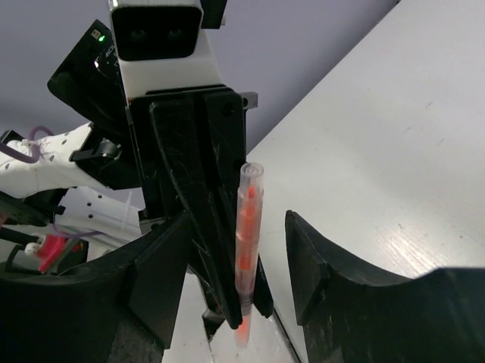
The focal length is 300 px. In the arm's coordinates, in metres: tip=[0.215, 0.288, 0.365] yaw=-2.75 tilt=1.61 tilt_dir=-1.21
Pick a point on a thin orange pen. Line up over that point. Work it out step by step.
Thin orange pen: pixel (250, 192)
Spot straight below the gripper: (428, 353)
Error right in the picture: about 0.033 m (measured in the arm's xy plane; from this camera angle, the point appears left of the landing spot)
Error up in the picture: about -0.021 m (measured in the arm's xy plane; from this camera angle, the point appears above the landing spot)
Picture right, in the arm's axes = (cos(yaw), sin(yaw)) = (cos(-2.75), sin(-2.75)) = (-0.924, -0.382)
Picture up, in the arm's axes = (-sin(yaw), cos(yaw)) = (0.382, -0.924)
Move = error right * picture right + error up * picture up = 0.033 * (-0.924, -0.382) + (-0.021) * (0.382, -0.924) = (-0.039, 0.007) m
New position = tip + move = (0.215, 0.288) + (-0.039, 0.007) = (0.176, 0.295) m
Distance to move = sqrt((-0.039)^2 + 0.007^2) = 0.040 m
Lined up to begin with (within 0.02 m)? 0.040 >= 0.02, so no
